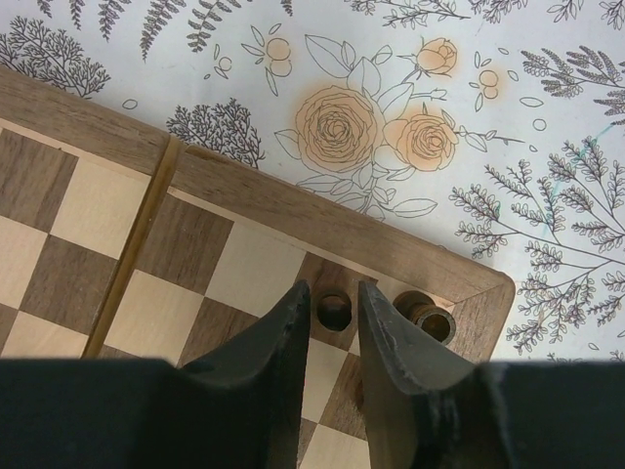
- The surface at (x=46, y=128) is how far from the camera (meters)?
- Around 0.163 meters.
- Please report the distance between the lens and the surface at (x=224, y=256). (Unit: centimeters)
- Depth: 16.4 centimeters.
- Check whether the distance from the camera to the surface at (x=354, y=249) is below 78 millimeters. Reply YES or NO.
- NO
